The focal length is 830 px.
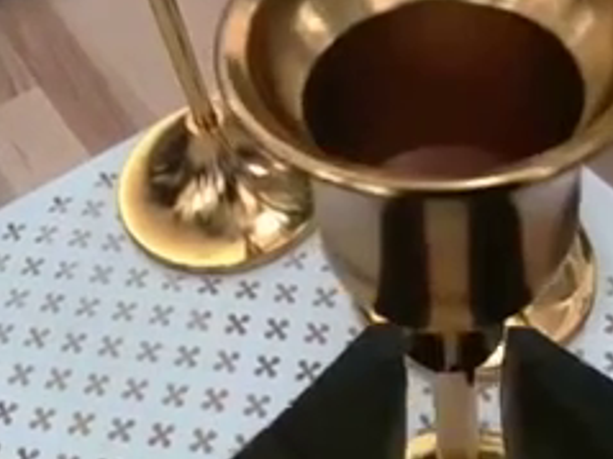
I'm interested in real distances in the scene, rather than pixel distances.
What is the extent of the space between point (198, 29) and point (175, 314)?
0.966 feet

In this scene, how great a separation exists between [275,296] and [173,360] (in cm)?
3.2

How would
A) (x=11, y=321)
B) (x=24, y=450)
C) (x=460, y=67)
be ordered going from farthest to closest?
(x=11, y=321) → (x=24, y=450) → (x=460, y=67)

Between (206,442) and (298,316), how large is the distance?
1.58 inches

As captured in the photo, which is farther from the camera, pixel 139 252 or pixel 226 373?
pixel 139 252

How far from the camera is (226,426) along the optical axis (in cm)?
21.0

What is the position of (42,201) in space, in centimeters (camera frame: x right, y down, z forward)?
(-8.0, -0.9, 26.3)

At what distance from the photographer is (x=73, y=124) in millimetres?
465

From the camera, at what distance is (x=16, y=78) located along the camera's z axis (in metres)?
0.494

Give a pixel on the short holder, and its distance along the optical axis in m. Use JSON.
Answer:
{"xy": [447, 57], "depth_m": 0.103}

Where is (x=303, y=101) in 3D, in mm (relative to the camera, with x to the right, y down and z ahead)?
(0, -15, 96)

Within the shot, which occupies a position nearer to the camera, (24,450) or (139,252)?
(24,450)

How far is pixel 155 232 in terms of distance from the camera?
24.1 cm

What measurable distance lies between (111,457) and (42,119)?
0.302 metres

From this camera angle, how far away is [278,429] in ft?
0.243

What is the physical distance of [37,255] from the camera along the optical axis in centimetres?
25.0

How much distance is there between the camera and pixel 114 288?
23.9cm

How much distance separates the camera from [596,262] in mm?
217
